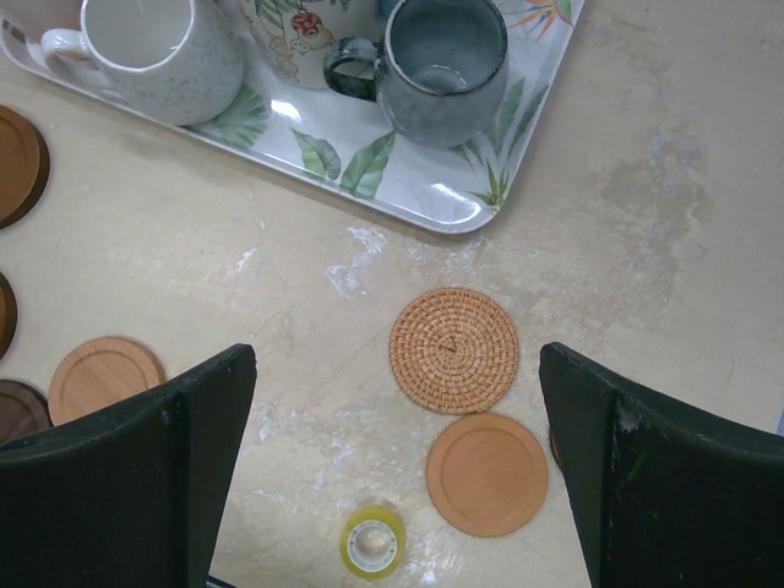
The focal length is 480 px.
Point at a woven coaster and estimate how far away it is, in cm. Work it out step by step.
Location: (453, 343)
Edge pixels: (390, 350), (518, 350)
Span in the image = 518 − 390 = 128 px
True span ≈ 10.0 cm
Distance = focal length × true span ÷ span in the image = 480 × 10.0 ÷ 128 = 37.5 cm
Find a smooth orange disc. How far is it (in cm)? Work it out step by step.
Location: (485, 462)
Edge pixels: (486, 413), (486, 535)
Span in the image = 535 − 413 = 122 px
True span ≈ 9.0 cm
Distance = focal length × true span ÷ span in the image = 480 × 9.0 ÷ 122 = 35.4 cm
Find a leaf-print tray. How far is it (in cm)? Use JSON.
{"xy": [327, 140], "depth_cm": 39.3}
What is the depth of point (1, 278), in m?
0.384
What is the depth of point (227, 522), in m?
0.363
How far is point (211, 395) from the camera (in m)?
0.115
